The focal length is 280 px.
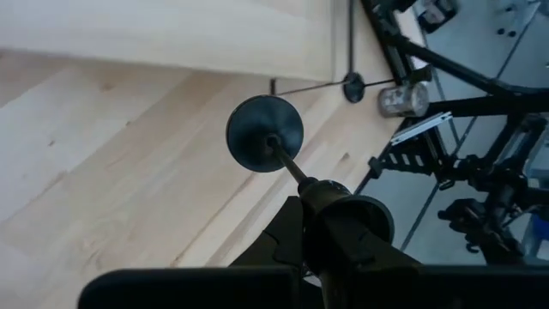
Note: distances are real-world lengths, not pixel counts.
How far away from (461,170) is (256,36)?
2.533ft

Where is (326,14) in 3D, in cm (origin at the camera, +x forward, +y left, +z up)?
(36.7, -6.6, 19.0)

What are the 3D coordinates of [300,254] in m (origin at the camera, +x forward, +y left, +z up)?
(0.065, -0.006, -0.023)

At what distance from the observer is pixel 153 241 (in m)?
0.404

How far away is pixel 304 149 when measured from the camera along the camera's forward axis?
1.824 ft

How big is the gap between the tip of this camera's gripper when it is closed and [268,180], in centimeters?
40.2

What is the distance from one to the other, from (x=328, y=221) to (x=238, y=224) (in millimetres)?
421

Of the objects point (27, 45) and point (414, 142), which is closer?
point (27, 45)

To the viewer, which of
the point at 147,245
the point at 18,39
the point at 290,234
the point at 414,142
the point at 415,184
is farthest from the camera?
the point at 415,184

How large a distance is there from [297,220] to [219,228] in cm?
40.6

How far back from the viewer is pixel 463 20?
270.3cm

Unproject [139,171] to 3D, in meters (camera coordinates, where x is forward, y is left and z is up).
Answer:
(0.386, 0.191, -0.019)

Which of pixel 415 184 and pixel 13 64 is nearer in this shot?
pixel 13 64

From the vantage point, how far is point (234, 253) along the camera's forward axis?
48.2 cm

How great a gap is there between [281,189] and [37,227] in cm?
35.9

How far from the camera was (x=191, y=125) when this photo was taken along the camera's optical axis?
422 millimetres

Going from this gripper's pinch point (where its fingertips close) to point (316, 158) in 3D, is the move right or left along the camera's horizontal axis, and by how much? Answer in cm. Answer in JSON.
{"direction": "right", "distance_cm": 7.3}

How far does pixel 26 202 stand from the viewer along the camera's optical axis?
319mm

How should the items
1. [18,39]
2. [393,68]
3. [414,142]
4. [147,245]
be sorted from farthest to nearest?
[414,142], [393,68], [147,245], [18,39]

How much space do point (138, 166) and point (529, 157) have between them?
93.8cm

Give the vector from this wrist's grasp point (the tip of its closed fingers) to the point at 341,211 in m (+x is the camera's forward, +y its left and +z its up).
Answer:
(-0.021, -0.011, 0.002)

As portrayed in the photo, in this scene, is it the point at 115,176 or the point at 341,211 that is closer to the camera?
the point at 341,211

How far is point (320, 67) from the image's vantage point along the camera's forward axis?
0.367m

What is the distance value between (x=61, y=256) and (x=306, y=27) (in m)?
0.419

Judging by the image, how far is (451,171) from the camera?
0.828 m

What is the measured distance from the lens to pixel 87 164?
351mm

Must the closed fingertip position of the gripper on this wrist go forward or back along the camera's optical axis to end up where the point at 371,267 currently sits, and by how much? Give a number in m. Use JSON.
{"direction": "back", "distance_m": 0.054}
